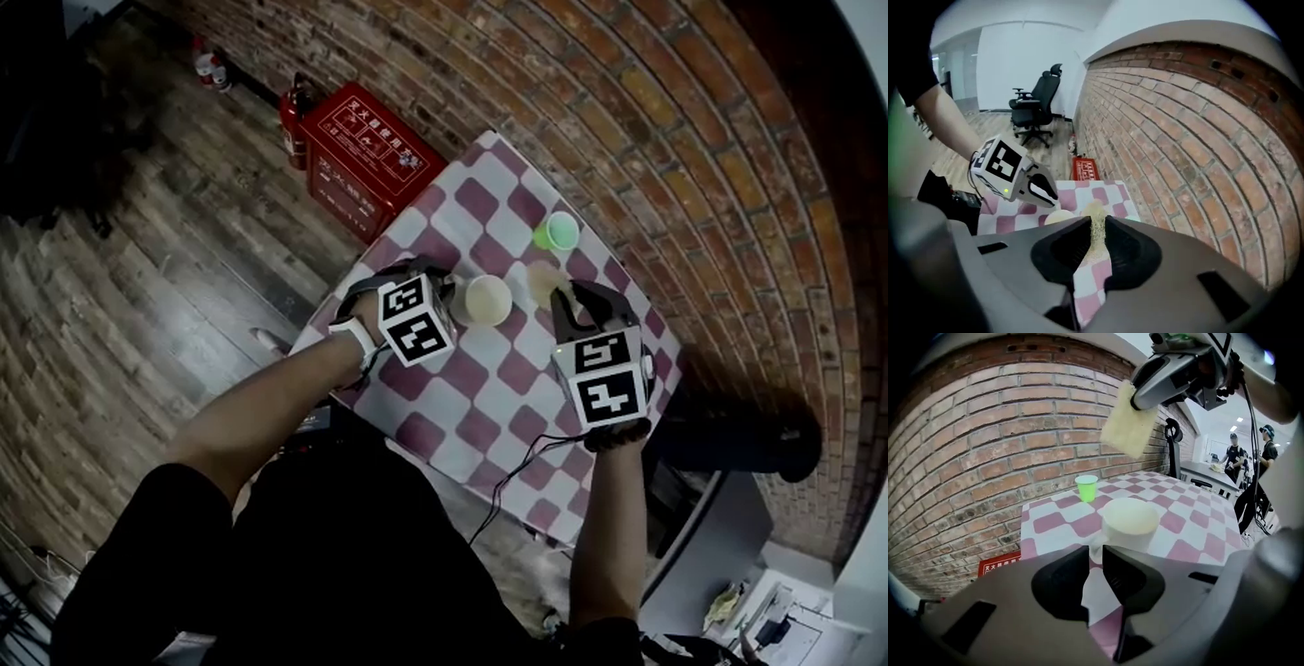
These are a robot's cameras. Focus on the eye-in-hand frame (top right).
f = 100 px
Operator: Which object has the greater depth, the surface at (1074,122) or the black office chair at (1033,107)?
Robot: surface at (1074,122)
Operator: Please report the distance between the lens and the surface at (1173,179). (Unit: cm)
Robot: 28.5
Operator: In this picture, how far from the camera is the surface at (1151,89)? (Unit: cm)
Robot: 35.2
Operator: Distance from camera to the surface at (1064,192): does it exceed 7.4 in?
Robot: Yes
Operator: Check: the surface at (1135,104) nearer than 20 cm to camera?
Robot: No
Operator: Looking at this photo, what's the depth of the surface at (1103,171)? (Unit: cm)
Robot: 74.3
